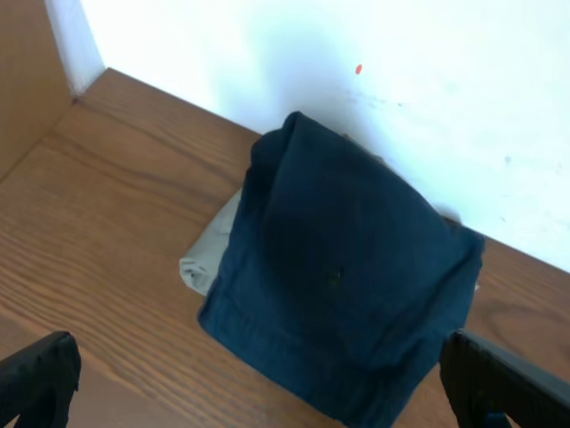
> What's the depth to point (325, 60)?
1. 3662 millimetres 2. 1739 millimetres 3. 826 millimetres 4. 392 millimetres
4
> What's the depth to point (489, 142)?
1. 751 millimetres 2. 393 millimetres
2
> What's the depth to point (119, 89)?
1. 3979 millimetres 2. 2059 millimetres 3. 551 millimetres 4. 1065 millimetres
3
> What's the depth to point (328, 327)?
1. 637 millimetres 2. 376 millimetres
2
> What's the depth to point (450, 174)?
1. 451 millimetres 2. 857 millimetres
1
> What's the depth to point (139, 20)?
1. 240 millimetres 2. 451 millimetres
2
